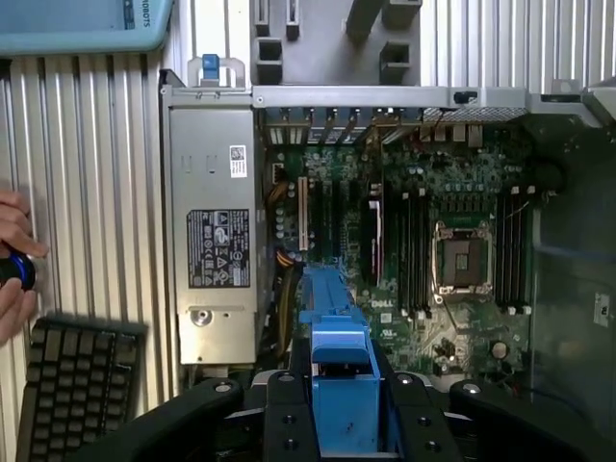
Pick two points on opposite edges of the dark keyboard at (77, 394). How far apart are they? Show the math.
True size: about 12.5 cm
Endpoints: (25, 388), (133, 402)
Size in pixels = sqrt((133 - 25)^2 + (402 - 388)^2) = 109 px
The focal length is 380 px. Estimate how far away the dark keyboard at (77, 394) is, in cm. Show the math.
Distance = focal length * true size / size in pixels = 380 * 12.5 / 109 = 43.6 cm
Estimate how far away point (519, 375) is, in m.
0.484
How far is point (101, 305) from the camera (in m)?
0.477
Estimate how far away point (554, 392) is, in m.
0.438
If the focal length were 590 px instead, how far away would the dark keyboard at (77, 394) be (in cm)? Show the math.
Distance = focal length * true size / size in pixels = 590 * 12.5 / 109 = 67.7 cm
